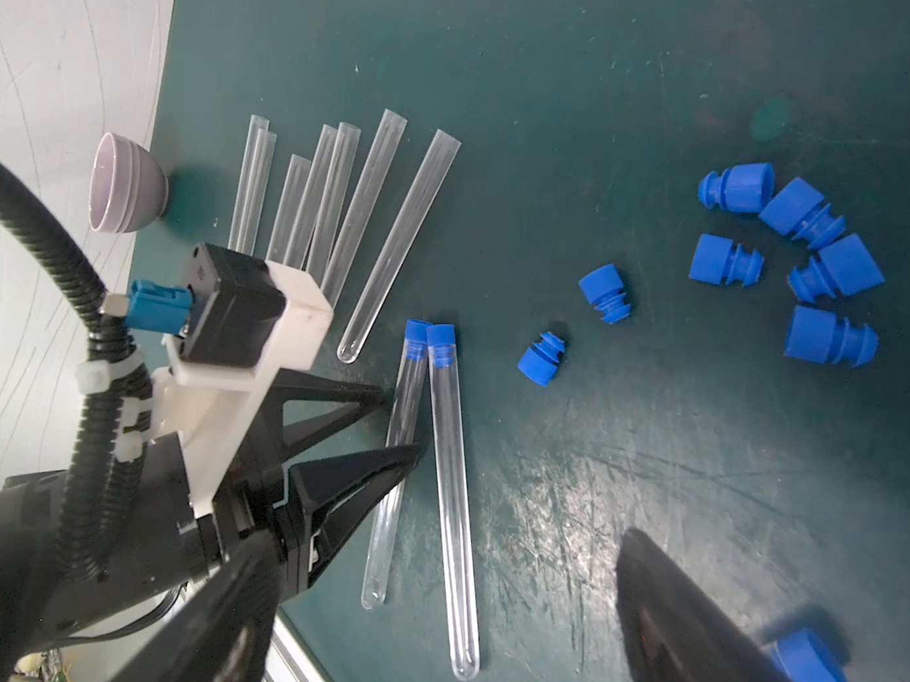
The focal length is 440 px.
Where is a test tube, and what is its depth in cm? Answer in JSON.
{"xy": [444, 146], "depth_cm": 26.5}
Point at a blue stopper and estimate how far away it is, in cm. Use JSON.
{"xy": [737, 190], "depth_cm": 15.5}
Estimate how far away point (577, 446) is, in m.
0.198
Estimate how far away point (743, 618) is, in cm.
15.5
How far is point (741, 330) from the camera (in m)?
0.163
